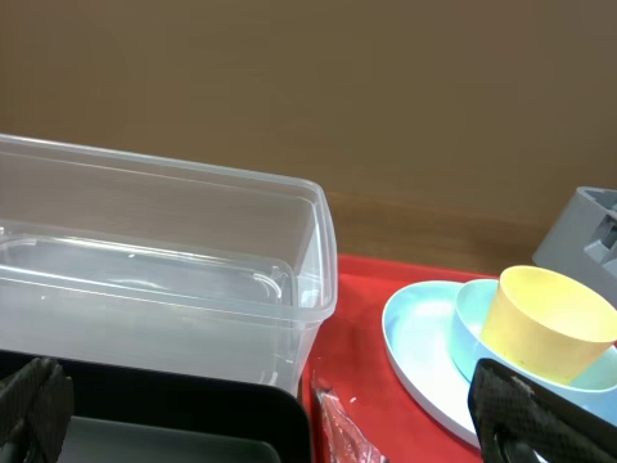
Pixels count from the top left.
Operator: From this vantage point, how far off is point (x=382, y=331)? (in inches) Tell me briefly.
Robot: 14.8 inches.
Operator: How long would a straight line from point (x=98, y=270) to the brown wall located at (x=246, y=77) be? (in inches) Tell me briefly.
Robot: Estimated: 12.7 inches.
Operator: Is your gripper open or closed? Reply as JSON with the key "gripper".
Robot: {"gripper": "open"}
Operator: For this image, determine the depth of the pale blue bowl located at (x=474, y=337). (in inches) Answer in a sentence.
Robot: It's roughly 12.3 inches from the lens.
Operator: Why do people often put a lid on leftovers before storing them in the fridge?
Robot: A lid helps keep the food from drying out and stops smells from spreading.
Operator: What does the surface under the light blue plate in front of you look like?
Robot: The plate is on a bright red surface.
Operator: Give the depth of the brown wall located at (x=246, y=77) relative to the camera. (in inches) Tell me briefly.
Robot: Roughly 21.7 inches.
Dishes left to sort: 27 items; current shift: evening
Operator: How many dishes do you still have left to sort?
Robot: There are 27 items left to sort.
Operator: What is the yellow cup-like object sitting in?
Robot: A light blue bowl
